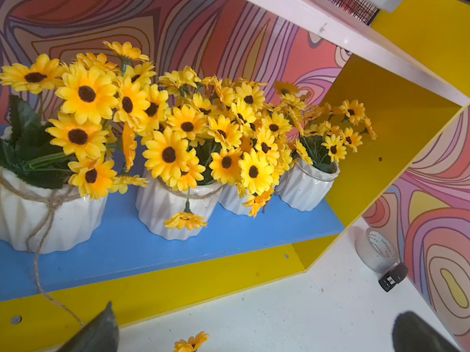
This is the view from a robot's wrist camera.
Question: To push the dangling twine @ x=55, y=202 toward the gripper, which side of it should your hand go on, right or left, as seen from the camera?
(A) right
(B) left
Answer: (B) left

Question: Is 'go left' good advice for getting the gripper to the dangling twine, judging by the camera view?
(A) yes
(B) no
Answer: (A) yes

